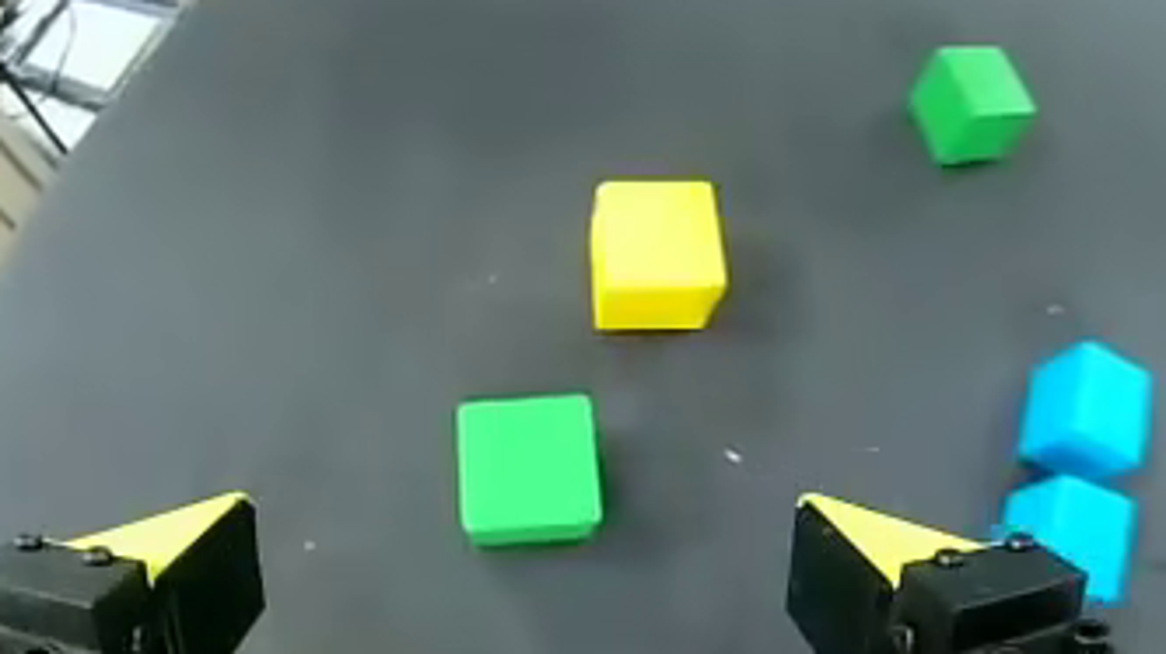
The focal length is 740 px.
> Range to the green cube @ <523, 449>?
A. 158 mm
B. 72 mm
A. 158 mm
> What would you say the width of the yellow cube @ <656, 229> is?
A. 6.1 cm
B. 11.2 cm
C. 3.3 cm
C. 3.3 cm
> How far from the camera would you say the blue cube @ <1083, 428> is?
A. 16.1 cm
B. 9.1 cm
A. 16.1 cm
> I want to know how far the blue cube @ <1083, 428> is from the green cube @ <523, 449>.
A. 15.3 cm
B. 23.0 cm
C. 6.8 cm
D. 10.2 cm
A. 15.3 cm
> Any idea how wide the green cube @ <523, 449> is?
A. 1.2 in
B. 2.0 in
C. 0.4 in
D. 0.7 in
A. 1.2 in
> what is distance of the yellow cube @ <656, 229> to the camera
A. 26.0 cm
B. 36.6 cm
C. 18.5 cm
C. 18.5 cm
